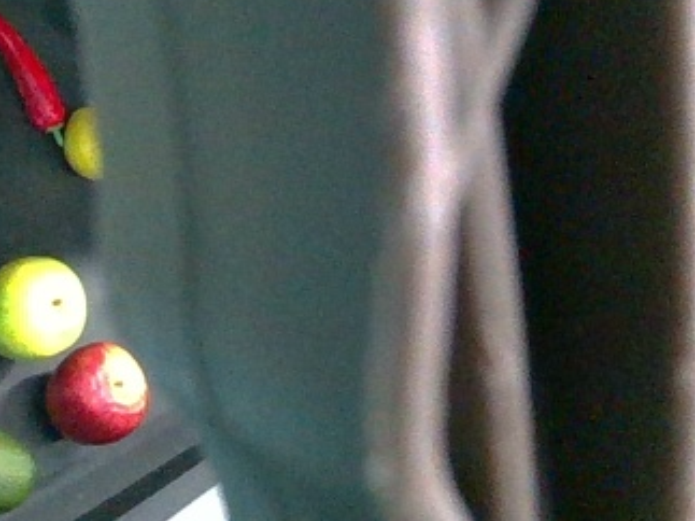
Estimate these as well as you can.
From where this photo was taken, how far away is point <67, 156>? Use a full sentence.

The distance between the lens and point <67, 156> is 31.0 in.

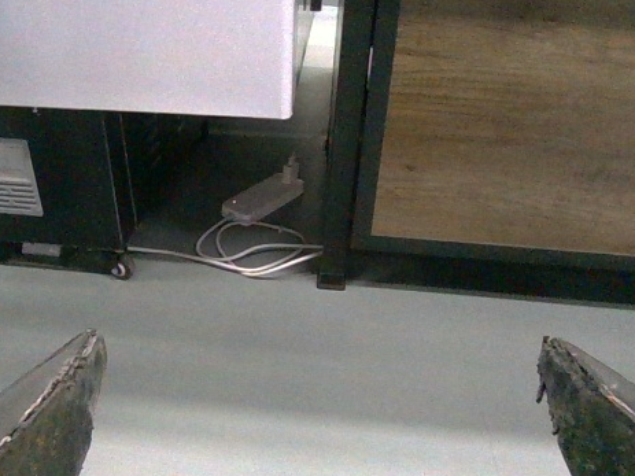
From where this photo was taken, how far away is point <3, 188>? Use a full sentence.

The distance between the lens and point <3, 188> is 35.4 in.

